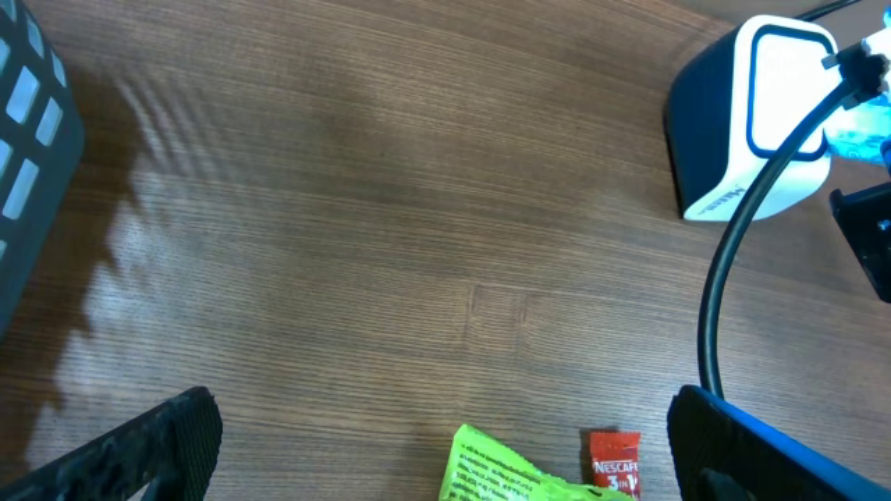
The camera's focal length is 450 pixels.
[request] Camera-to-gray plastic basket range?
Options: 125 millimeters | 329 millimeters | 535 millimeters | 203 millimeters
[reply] 203 millimeters
